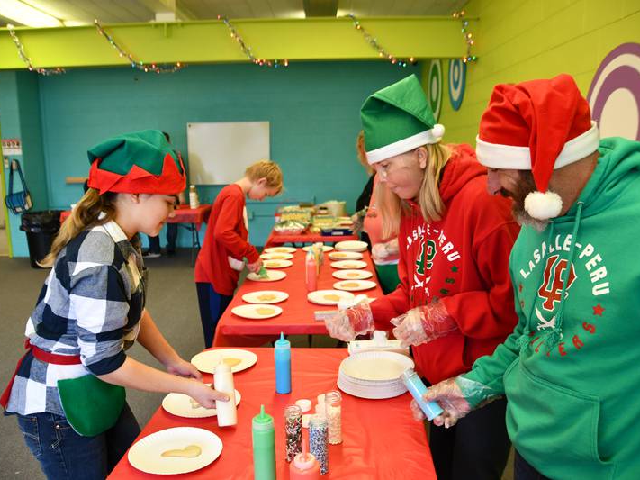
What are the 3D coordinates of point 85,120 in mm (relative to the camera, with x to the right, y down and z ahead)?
(-3825, -1959, 7921)

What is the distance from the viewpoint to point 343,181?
25.9 feet

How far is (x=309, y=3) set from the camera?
5.49 metres

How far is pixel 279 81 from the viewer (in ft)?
25.2

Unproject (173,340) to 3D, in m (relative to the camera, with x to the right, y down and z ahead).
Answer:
(-1.32, 0.91, 4.33)

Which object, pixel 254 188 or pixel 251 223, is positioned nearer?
pixel 254 188

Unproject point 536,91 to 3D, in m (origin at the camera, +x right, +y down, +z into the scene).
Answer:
(0.46, -0.31, 0.99)

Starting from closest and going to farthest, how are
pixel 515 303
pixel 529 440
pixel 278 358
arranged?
pixel 529 440, pixel 515 303, pixel 278 358

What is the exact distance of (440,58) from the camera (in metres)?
5.12

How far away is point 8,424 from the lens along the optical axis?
3.03m

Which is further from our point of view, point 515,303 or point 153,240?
point 153,240

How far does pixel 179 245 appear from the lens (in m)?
8.24

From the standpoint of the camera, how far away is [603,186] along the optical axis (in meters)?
0.98

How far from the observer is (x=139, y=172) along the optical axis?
1.41m

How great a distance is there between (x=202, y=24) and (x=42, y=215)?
3.81 metres

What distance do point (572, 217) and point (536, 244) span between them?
0.48 ft

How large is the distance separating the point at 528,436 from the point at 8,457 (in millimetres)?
2815

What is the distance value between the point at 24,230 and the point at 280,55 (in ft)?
15.0

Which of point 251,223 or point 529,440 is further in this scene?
point 251,223

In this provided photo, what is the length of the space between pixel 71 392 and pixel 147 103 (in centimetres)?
725

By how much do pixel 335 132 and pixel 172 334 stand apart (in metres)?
4.49

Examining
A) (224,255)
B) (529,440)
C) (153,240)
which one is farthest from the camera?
(153,240)

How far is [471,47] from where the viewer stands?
496 centimetres
